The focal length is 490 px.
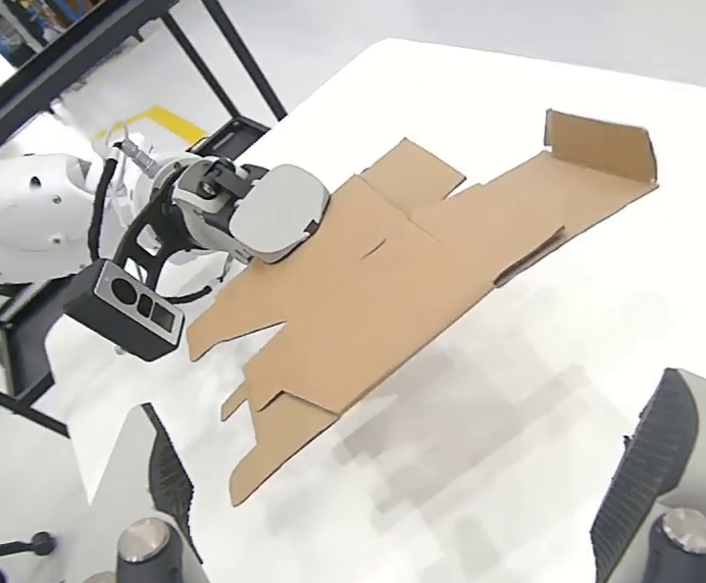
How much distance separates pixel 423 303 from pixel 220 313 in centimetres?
14.4

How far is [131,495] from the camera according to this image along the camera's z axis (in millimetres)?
93

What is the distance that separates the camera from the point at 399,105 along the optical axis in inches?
22.82

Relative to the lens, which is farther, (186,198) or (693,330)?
(186,198)

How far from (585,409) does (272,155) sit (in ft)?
1.638

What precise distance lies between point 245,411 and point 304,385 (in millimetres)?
198

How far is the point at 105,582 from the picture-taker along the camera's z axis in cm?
8.0

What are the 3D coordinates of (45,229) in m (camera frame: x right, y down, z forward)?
(-0.233, -0.044, 0.408)

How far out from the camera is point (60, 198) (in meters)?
0.400

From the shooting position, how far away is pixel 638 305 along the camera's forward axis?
0.298m

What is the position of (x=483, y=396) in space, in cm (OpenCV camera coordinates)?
(8.3, 7.3, 31.6)

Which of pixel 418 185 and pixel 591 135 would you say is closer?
pixel 591 135

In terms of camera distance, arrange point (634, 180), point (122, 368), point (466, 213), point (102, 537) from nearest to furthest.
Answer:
1. point (102, 537)
2. point (634, 180)
3. point (466, 213)
4. point (122, 368)

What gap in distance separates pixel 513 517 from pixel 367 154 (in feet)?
1.332

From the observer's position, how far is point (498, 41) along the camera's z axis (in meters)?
1.824

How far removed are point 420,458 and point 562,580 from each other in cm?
11.1

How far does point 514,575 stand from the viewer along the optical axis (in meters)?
0.241

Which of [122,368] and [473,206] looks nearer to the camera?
[473,206]

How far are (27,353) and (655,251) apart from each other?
119.0 cm

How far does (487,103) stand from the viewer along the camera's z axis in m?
0.506

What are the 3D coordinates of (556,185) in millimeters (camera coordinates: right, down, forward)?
(95, -49, 232)

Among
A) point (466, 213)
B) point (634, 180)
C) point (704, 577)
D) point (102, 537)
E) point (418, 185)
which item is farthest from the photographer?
point (418, 185)

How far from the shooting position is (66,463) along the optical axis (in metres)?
1.505
